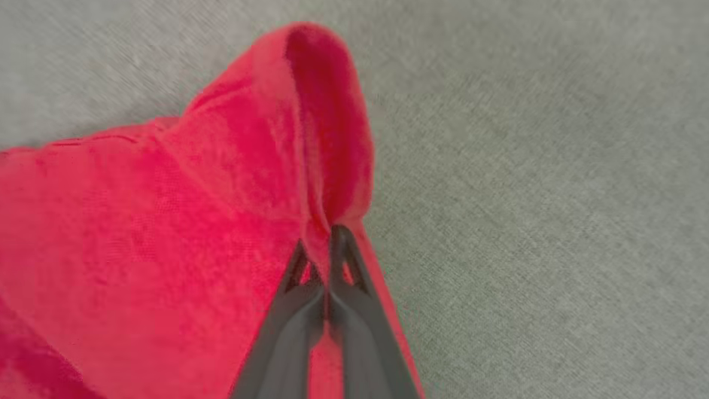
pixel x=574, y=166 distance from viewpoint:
16.4 cm.
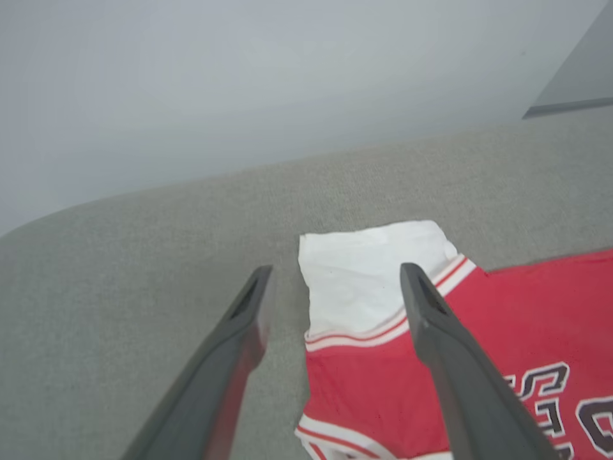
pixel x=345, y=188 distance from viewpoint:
34.0 cm.
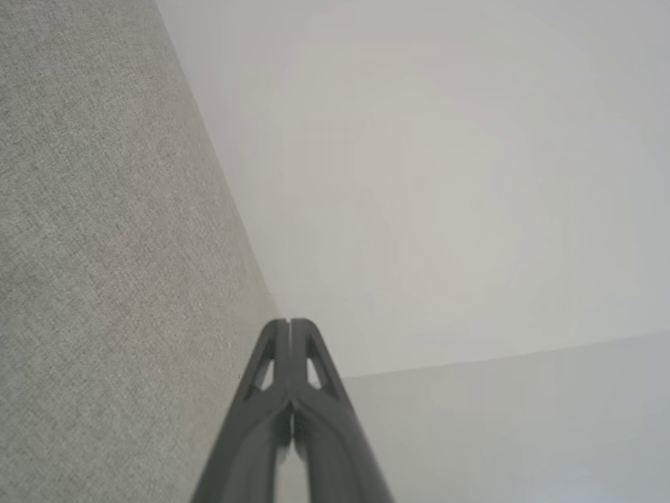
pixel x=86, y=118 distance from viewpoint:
21.9 cm.
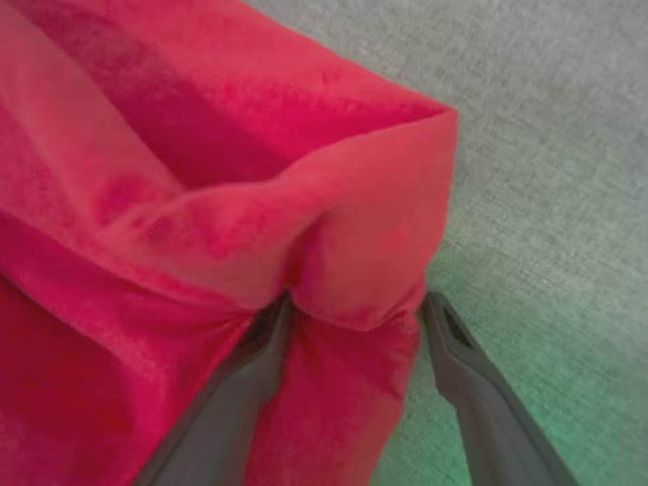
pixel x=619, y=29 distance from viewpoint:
8.5 cm.
